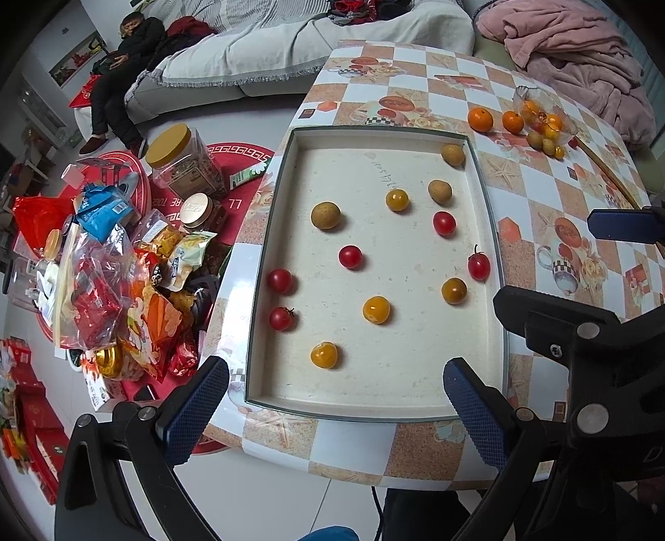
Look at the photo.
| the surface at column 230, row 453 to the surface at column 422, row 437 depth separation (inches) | 19.8 |
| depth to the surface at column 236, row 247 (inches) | 10.5 |
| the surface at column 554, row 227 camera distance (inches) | 9.1 |
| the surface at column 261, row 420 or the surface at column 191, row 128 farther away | surface at column 191, row 128 |
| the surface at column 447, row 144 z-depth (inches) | 10.4 |
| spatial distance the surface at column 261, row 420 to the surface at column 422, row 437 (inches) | 5.6 |
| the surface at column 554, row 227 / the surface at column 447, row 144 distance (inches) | 6.7 |
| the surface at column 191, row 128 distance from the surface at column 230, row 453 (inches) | 38.0 |
